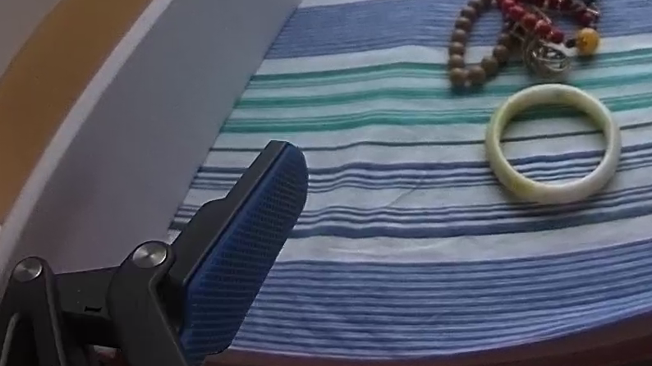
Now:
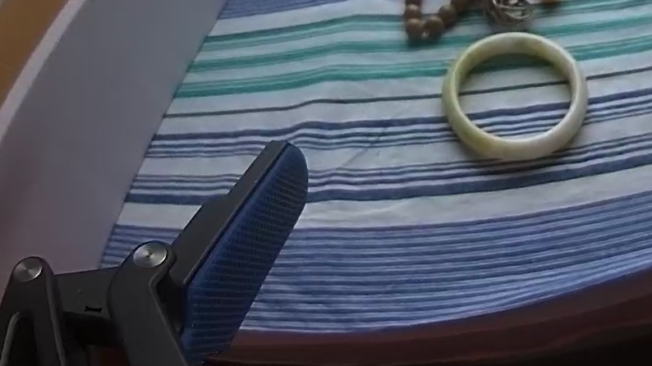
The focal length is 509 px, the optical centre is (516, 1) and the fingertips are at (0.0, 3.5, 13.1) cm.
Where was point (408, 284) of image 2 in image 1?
[451, 316]
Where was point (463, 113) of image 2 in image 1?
[505, 159]
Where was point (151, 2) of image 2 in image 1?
[203, 41]
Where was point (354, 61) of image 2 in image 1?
[400, 107]
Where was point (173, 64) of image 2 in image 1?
[219, 100]
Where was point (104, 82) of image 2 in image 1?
[155, 115]
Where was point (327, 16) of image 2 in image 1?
[373, 61]
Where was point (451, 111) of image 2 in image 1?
[493, 156]
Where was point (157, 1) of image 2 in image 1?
[208, 40]
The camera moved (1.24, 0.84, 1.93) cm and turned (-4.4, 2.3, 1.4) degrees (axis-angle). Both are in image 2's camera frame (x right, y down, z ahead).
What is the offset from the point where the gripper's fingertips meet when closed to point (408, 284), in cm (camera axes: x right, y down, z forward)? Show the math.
Same point in image 1: (451, 316)
Lens distortion: too large to triangulate
Depth by eye ≈ 20.7 cm
Right of the camera ≈ -5.0 cm
Down from the camera ≈ 13.2 cm
From the fingertips = (right, down, depth) − fingertips = (-5.0, 13.2, 20.7) − (0.0, 3.5, 13.1) = (-5.0, 9.7, 7.6) cm
Between the fingers? no
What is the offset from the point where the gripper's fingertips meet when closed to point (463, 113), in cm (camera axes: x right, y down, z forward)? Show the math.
Same point in image 1: (505, 159)
Lens distortion: small
Corrected for the turn = (505, 159) rotated by (4.4, -2.3, -1.4) degrees = (488, 118)
Disparity in x = 488 − 463 = 25 px
Pixels from centre = 488 − 516 = -28 px
Depth = (focal length × move right − pixels from centre × move ahead) ÷ disparity = (509 × 1.24 − (-28) × 1.93) ÷ 25 = (631.16 − (-54.04)) ÷ 25 = 685.2 ÷ 25 = 27.4 cm
Right of the camera = (x − centre x) × depth ÷ focal length = (463 − 516) × 27.4 ÷ 509 = -2.9 cm
Down from the camera = (y − centre y) × depth ÷ focal length = (113 − 1) × 27.4 ÷ 509 = 6.0 cm
From the fingertips = (right, down, depth) − fingertips = (-2.9, 6.0, 27.4) − (0.0, 3.5, 13.1) = (-2.9, 2.5, 14.3) cm
Between the fingers? no
